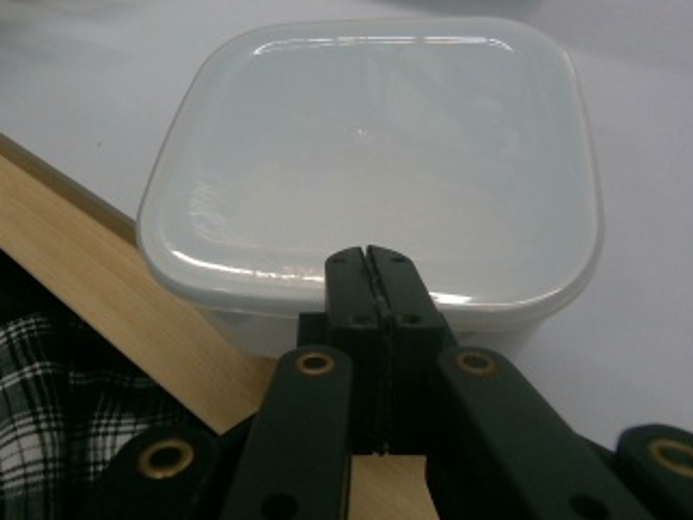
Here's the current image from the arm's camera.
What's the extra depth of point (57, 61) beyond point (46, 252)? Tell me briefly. Roughly 5.5 centimetres farther from the camera.
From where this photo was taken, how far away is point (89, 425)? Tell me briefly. Around 24.1 centimetres.
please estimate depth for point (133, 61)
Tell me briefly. Somewhere near 28.6 centimetres.
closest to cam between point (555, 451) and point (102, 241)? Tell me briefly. Closer: point (555, 451)
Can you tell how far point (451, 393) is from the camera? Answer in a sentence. It's about 6.6 centimetres away.
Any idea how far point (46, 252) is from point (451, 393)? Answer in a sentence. My estimate is 24.4 centimetres.
